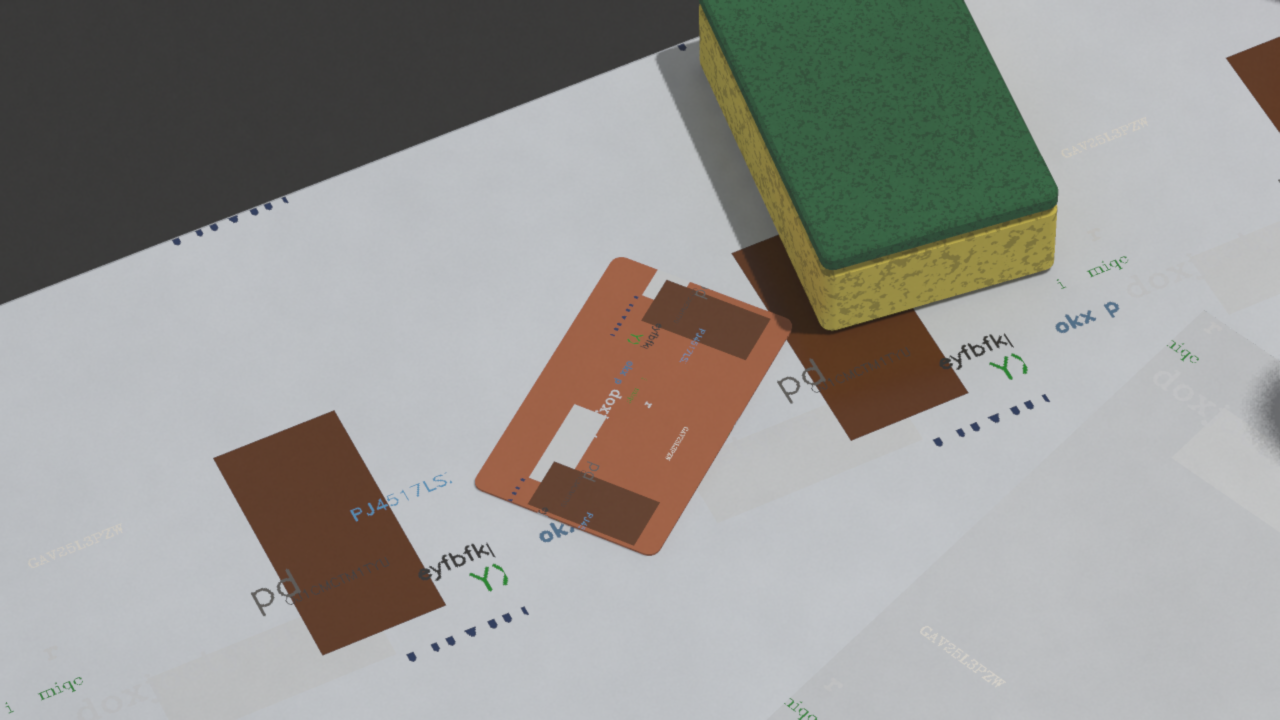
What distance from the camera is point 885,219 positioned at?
159.2 cm

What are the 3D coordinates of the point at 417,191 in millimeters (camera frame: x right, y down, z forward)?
(-61, -46, 1643)

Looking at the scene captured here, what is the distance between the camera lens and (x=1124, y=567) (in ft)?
5.128

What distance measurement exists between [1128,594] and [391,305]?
217 millimetres

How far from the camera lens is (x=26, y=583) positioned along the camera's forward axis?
1.566m

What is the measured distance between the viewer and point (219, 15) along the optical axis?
252.6cm

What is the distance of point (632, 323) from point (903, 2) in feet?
0.384

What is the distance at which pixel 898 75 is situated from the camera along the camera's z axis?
1622mm

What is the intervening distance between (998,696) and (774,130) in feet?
0.569

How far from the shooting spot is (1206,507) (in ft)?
5.165

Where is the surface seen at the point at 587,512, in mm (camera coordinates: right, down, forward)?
(-14, 40, 1576)

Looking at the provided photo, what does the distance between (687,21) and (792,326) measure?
916 mm

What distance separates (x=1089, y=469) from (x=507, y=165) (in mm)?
187

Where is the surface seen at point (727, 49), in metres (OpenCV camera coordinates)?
(0.024, -0.084, 1.630)

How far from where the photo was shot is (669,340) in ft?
5.281

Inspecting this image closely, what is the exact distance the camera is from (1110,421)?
5.222ft

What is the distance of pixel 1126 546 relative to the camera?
61.69 inches

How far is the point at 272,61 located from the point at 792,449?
0.954 metres
